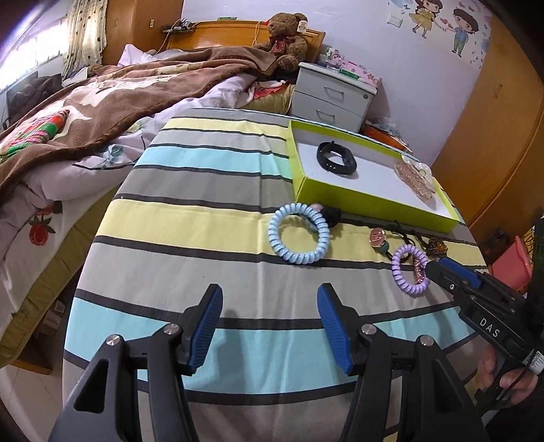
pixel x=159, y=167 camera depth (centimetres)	20.6
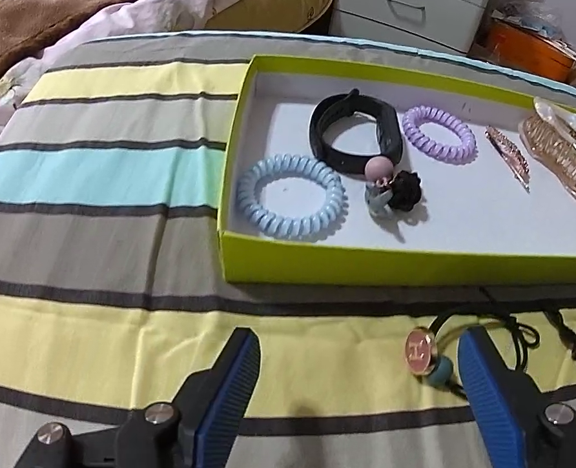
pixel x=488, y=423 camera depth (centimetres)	7.9
